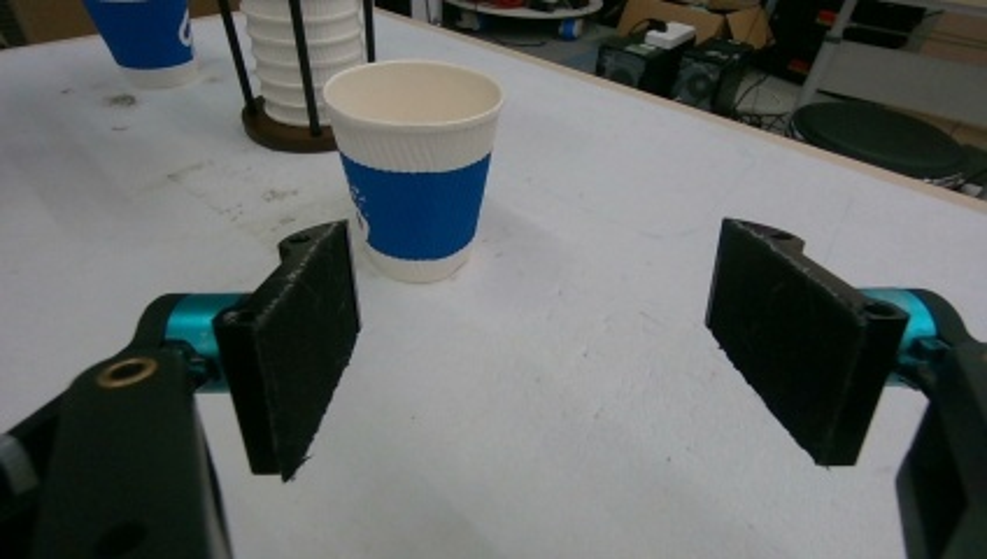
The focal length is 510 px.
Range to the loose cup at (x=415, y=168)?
0.215 m
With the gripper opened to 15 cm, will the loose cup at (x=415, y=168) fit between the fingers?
yes
